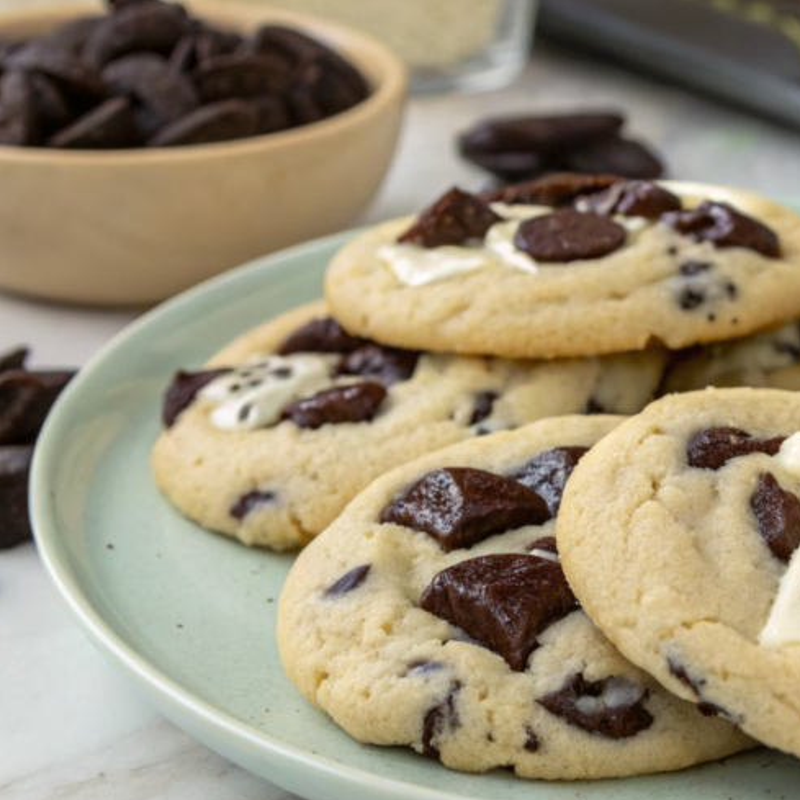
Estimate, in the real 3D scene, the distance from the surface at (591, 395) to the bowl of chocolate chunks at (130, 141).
5.0 in

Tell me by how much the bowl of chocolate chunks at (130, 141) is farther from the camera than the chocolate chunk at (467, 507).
4.6 in

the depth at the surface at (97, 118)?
15.1 in

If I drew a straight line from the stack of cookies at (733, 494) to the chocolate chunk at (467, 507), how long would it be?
1.5 in

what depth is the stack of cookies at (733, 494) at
10.5 in

